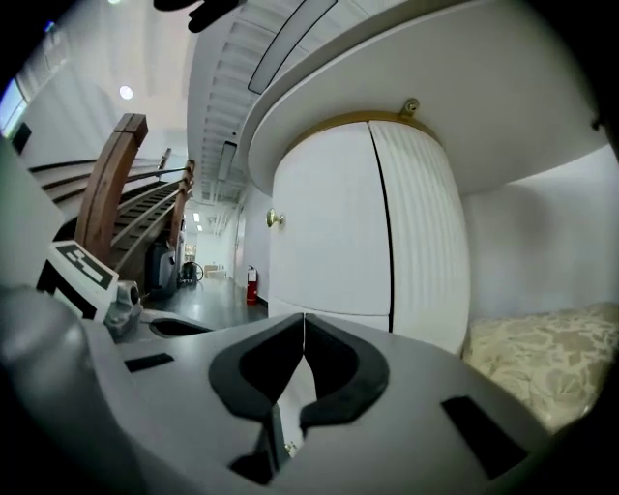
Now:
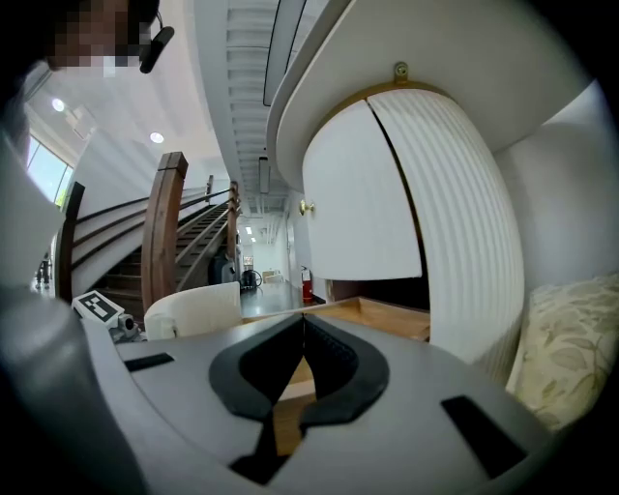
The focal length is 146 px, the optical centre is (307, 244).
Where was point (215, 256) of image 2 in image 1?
[155, 242]
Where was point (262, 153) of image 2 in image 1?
[230, 137]
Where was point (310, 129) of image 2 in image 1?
[297, 131]
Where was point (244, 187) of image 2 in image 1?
[201, 169]
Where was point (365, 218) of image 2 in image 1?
[342, 246]
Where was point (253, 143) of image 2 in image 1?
[224, 125]
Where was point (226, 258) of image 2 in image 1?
[167, 246]
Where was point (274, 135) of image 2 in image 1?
[254, 126]
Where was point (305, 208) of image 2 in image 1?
[273, 219]
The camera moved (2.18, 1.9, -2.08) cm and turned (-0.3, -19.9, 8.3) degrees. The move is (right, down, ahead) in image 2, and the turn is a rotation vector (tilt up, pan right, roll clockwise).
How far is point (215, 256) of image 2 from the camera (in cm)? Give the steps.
Match in image 1: (155, 242)
Lens distortion: too large to triangulate
Depth ≈ 195.4 cm
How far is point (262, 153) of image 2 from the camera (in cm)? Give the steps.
Match in image 1: (230, 137)
Lens distortion: too large to triangulate
Depth ≈ 249.5 cm
